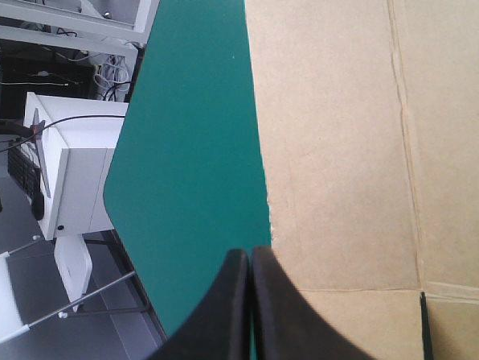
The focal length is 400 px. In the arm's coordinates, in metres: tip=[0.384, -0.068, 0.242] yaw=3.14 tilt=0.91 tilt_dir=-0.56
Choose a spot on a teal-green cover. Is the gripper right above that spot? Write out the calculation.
Teal-green cover: at (186, 195)
Where the gripper would land: (461, 235)
Offset right in the picture ≈ -0.292 m
Offset up in the picture ≈ 0.033 m
Picture right, in the arm's axes = (cos(yaw), sin(yaw)) = (cos(3.14), sin(3.14)) = (-1.000, 0.002)
Picture up, in the arm's axes = (-sin(yaw), cos(yaw)) = (-0.002, -1.000)
Move = offset right × picture right + offset up × picture up = -0.292 × (-1.000, 0.002) + 0.033 × (-0.002, -1.000) = (0.292, -0.034) m
Target = tip + move = (0.384, -0.068) + (0.292, -0.034) = (0.676, -0.102) m
Distance to move = √(0.292² + (-0.034)²) = 0.294 m
Lined up (within 0.02 m)? 0.294 ≥ 0.02, so no
